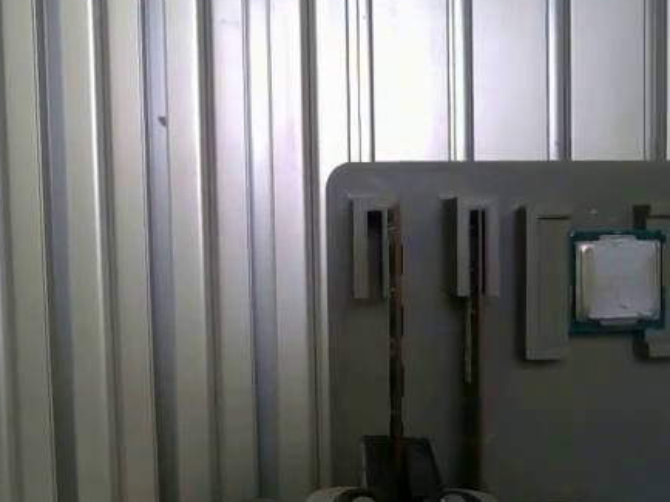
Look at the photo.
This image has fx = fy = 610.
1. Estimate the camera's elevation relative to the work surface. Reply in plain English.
The camera is at 0.238 m.
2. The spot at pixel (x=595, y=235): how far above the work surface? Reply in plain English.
Its height is 0.017 m.
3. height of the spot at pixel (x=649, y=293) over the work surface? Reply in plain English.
Its height is 0.017 m.
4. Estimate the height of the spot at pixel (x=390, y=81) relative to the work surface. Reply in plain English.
Its height is 0.000 m.
